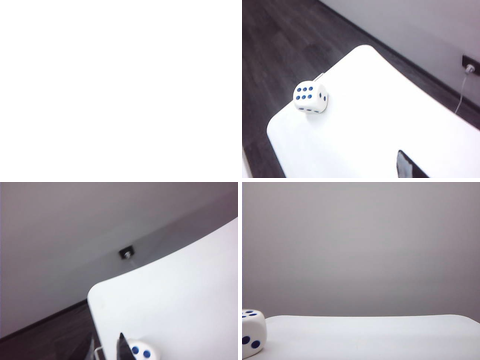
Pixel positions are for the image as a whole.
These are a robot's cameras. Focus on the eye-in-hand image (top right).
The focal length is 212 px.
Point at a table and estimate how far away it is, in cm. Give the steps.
Position in the image: (377, 121)
Endpoints: (277, 113), (454, 113)
Size in pixels = 454 - 277 = 177 px
True size ≈ 53.8 cm
Distance = focal length × true size / size in pixels = 212 × 53.8 / 177 = 64.4 cm
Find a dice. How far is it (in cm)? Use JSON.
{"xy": [310, 98], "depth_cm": 62.1}
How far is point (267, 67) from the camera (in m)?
2.148
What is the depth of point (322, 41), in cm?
205.3
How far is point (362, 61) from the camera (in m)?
0.736
